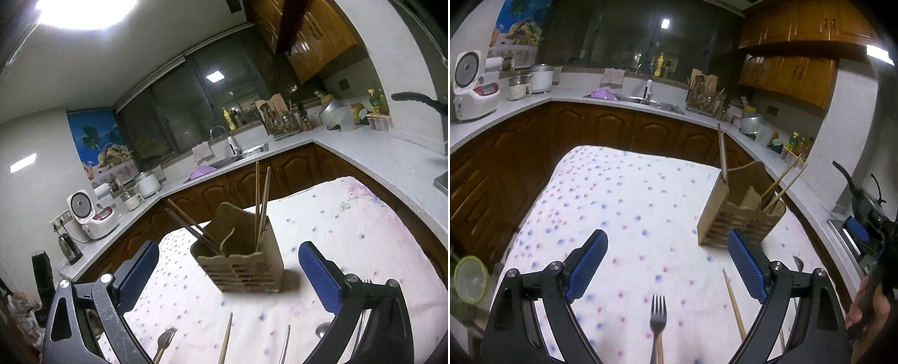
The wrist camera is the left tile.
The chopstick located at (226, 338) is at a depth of 23 centimetres.
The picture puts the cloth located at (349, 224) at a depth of 34 centimetres.
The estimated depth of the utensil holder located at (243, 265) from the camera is 28 centimetres.
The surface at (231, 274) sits 30 centimetres from the camera.
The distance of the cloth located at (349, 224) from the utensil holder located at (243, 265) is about 28 centimetres.
